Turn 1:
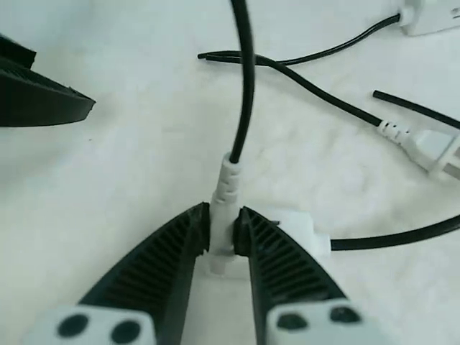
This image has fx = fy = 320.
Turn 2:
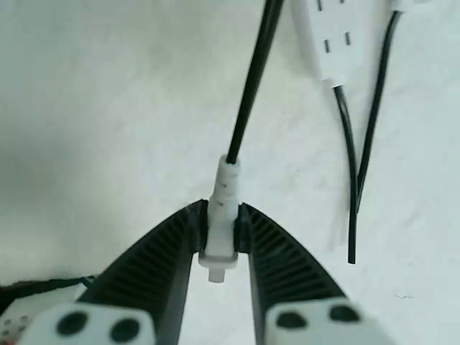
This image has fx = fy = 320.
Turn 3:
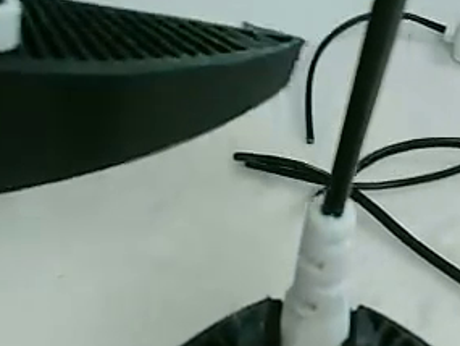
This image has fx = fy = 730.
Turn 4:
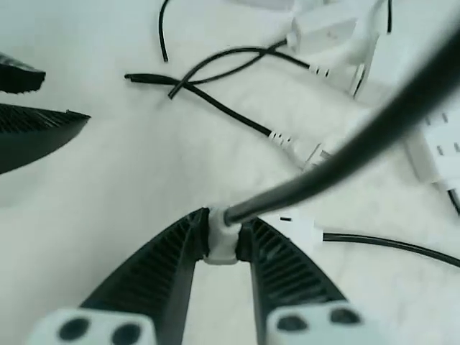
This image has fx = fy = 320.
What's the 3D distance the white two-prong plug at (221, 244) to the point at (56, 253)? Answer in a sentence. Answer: A string stretched from the white two-prong plug at (221, 244) to the point at (56, 253) would measure 143 mm.
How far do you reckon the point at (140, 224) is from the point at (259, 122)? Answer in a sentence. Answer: As the crow flies, the point at (140, 224) to the point at (259, 122) is 113 mm.
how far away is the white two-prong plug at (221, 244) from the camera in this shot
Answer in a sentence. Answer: In this image, the depth of the white two-prong plug at (221, 244) is roughly 125 mm.
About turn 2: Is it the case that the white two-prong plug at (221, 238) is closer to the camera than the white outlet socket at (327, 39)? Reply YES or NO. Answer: YES
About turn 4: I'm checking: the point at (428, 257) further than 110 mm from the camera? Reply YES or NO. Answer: YES
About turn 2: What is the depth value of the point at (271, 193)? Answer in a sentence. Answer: The point at (271, 193) lies at roughly 223 mm from the camera.
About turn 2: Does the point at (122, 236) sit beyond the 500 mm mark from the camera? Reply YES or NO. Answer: NO
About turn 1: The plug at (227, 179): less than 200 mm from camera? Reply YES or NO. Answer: YES
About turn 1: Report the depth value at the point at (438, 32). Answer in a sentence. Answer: The depth at the point at (438, 32) is 213 mm.
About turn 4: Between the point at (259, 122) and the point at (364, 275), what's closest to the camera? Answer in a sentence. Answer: Out of the point at (259, 122) and the point at (364, 275), closest to the camera is the point at (364, 275).
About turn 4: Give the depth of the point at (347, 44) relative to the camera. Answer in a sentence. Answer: The estimated depth of the point at (347, 44) from the camera is 270 mm.
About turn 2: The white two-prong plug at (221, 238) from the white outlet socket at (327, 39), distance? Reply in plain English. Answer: Straight-line distance, the white two-prong plug at (221, 238) to the white outlet socket at (327, 39): 128 mm.
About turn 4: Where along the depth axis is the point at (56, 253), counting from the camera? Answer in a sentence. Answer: From the lens, the point at (56, 253) is about 212 mm away.
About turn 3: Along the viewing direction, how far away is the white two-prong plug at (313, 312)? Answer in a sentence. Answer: Measured from the camera, the white two-prong plug at (313, 312) is 119 mm away.
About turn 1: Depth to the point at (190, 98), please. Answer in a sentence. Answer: From the lens, the point at (190, 98) is about 199 mm away.
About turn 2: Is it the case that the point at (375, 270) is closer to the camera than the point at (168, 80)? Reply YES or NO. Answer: NO
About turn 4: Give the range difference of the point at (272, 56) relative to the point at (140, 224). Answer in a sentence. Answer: Relative to the point at (140, 224), the point at (272, 56) is further back by 49 mm.
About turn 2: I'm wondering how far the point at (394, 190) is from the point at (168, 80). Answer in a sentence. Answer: The distance separating the point at (168, 80) and the point at (394, 190) is roughly 172 mm.
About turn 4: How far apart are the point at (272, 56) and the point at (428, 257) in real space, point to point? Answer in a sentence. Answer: The distance from the point at (272, 56) to the point at (428, 257) is 186 mm.
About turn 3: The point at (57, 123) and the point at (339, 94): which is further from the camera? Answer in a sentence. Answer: Checking the point at (57, 123) against the point at (339, 94), the farther from the camera turns out to be the point at (339, 94).
